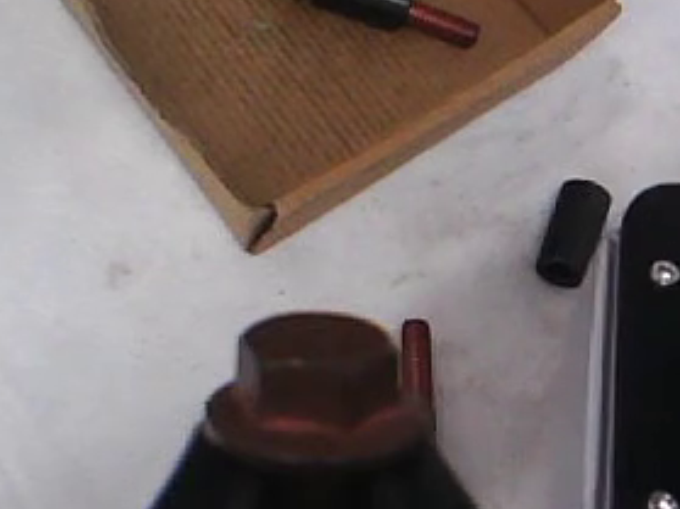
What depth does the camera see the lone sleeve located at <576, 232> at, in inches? 16.0 inches.
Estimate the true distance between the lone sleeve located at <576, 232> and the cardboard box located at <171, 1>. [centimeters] 16.2 centimeters.
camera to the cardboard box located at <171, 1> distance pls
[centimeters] 41.9 centimeters.
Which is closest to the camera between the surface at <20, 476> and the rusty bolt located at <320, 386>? The rusty bolt located at <320, 386>.
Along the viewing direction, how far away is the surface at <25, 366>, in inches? 14.3 inches.
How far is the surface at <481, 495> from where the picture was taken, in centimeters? 38.2 centimeters.
